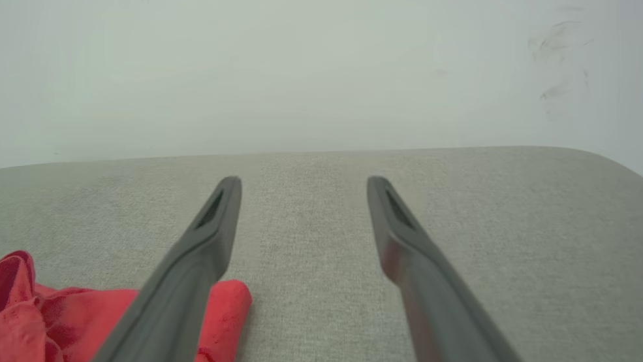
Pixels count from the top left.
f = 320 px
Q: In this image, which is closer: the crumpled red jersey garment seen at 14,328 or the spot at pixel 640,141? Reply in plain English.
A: Looks like the crumpled red jersey garment seen at 14,328.
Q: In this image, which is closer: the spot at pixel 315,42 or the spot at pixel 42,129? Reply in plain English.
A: Looks like the spot at pixel 315,42.
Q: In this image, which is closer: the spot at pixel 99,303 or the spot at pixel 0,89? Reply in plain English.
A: Looks like the spot at pixel 99,303.
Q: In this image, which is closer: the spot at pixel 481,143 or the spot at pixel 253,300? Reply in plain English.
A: Looks like the spot at pixel 253,300.
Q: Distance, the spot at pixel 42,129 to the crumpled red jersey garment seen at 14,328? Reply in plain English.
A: Somewhere around 32.1 in.
